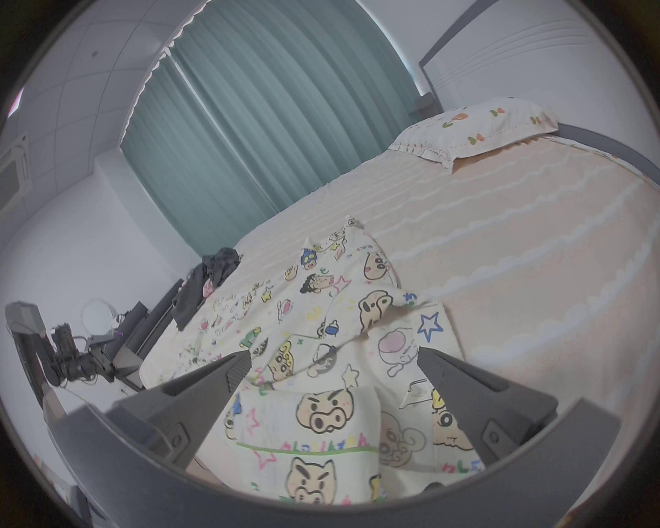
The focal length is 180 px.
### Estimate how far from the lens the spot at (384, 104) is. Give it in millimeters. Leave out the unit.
1096

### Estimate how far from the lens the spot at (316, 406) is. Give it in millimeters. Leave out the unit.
118

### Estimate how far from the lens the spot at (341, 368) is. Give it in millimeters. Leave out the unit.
153

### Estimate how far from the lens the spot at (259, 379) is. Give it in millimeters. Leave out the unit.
183

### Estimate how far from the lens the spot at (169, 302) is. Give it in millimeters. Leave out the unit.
1787

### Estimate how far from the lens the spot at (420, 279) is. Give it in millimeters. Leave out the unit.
184

